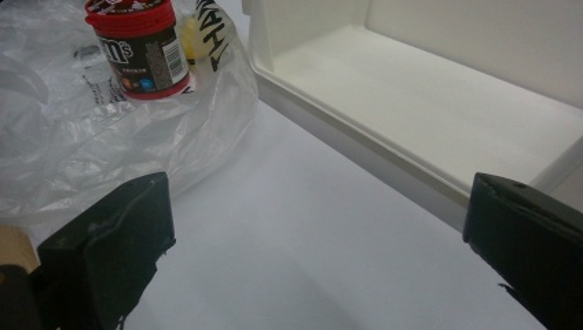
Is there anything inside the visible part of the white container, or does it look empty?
The visible part of the white container looks empty.

which one closer to camera, the surface at column 468, row 73 or the jar at column 138, row 48?
the jar at column 138, row 48

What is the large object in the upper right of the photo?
It is a white plastic bin or tray.

Depth of the surface at column 450, row 150 from the viewer?
0.224 meters

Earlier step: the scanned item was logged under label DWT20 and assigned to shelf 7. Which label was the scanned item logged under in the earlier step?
The scanned item was logged under label DWT20.

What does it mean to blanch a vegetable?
It means briefly boiling it and then cooling it quickly in ice water.

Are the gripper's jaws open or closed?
The gripper's jaws are open.

